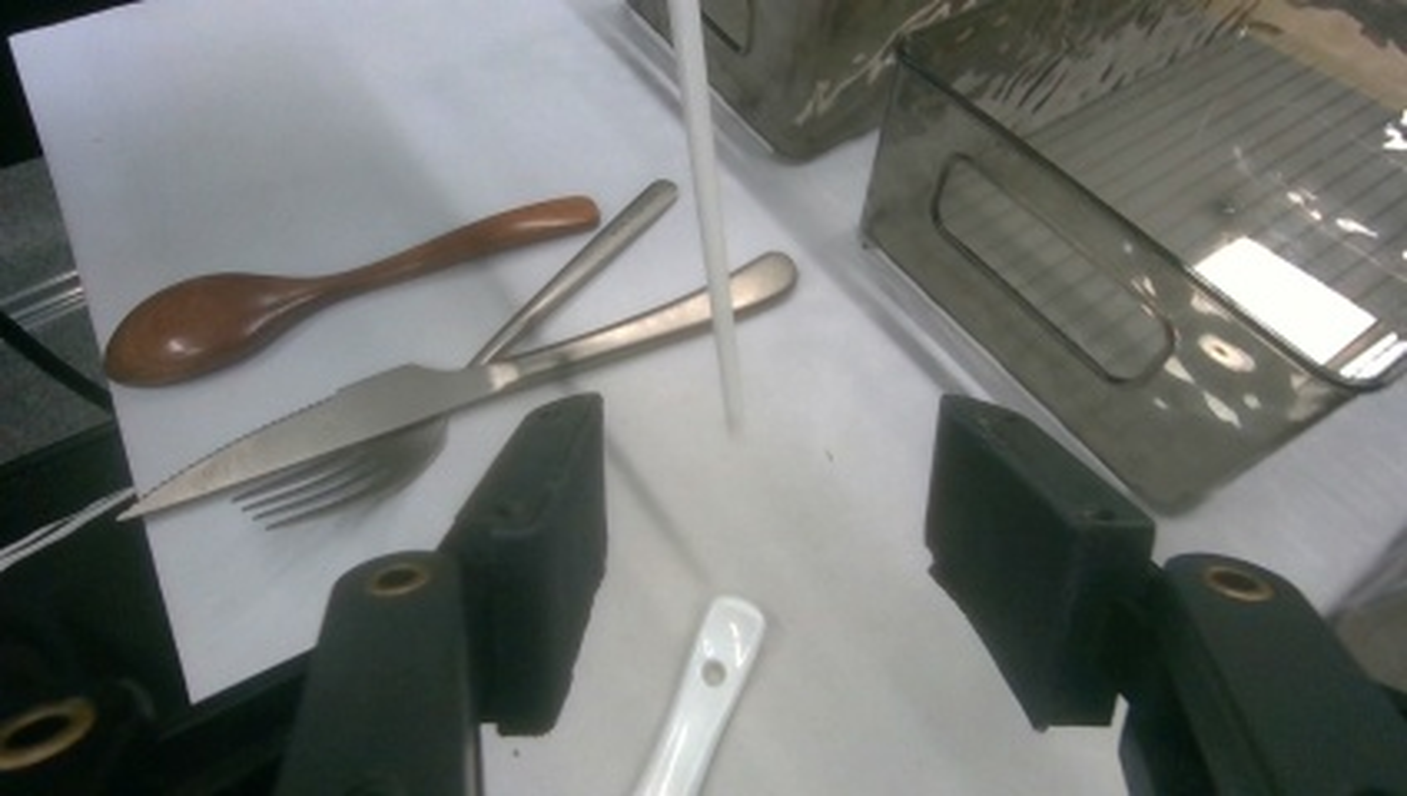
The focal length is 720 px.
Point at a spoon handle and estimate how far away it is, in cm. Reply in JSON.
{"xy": [525, 223], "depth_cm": 27.6}
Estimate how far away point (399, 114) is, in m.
0.322
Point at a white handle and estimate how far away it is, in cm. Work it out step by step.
Pixel: (735, 621)
Edges: (677, 692), (727, 712)
Apparent size = sqrt((727 - 677)^2 + (712 - 692)^2) = 54 px
Real size: about 1.4 cm
Depth = focal length * real size / apparent size = 720 * 1.4 / 54 = 18.7 cm
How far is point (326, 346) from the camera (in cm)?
25.6
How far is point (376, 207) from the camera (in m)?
0.292
